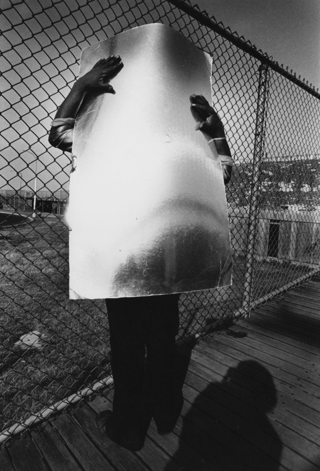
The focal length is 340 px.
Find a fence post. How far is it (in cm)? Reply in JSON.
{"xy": [254, 187], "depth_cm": 245.2}
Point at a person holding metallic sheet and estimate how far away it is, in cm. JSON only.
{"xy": [140, 312], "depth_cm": 124.2}
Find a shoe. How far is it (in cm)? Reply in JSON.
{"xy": [115, 435], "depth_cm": 137.5}
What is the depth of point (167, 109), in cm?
108.1
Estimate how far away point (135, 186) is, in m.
1.036
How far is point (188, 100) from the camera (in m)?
1.132
